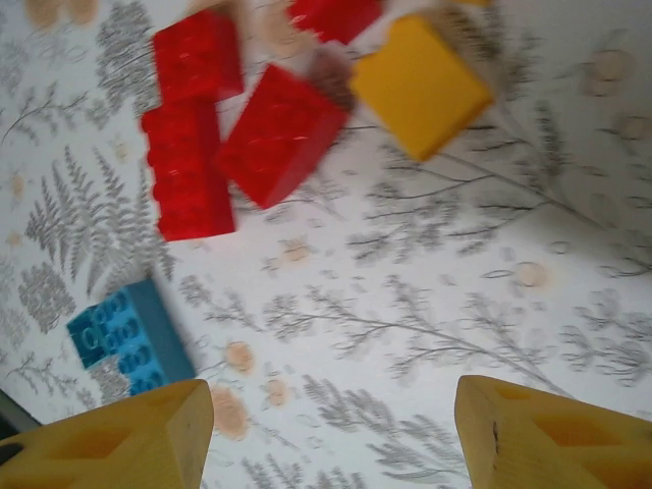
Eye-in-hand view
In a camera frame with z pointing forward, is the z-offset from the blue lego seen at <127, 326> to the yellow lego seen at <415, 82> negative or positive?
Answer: Negative
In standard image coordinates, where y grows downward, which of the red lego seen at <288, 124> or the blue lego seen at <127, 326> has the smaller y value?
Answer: The red lego
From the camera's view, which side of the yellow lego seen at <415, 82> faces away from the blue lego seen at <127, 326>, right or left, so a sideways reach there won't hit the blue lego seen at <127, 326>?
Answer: Right
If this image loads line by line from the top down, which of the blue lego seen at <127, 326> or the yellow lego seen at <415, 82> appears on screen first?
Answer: The yellow lego
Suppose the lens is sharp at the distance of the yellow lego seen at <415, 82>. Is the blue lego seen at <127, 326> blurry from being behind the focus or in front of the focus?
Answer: Behind the focus
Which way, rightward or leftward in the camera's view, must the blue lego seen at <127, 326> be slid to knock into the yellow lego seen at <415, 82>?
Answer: Rightward
